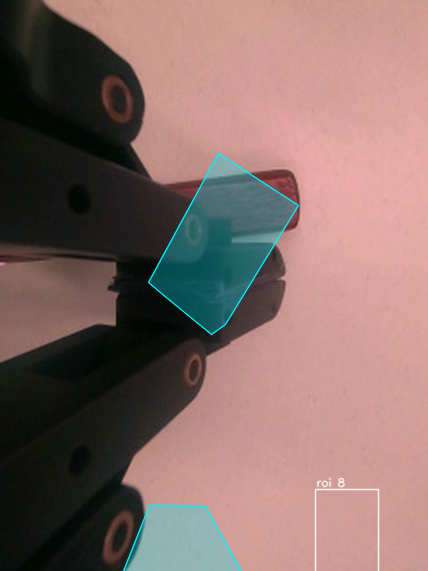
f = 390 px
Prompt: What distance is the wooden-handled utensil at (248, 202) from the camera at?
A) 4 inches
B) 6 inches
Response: A

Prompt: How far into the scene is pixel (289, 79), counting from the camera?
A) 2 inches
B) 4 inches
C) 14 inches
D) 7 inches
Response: B

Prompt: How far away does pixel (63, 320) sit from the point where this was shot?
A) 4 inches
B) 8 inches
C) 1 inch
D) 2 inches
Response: A

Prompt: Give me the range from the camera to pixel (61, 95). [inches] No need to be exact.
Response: 2 inches.

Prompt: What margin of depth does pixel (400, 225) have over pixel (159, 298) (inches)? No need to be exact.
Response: 1 inch.

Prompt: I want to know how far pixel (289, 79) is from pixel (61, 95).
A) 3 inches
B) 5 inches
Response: A

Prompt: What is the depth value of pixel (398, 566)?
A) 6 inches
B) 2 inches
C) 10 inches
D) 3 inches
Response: A

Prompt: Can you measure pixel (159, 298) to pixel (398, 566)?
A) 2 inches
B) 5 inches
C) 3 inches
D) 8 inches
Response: B

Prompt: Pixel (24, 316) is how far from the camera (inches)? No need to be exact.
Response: 4 inches.

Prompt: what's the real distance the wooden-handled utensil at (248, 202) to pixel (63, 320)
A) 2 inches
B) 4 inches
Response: A

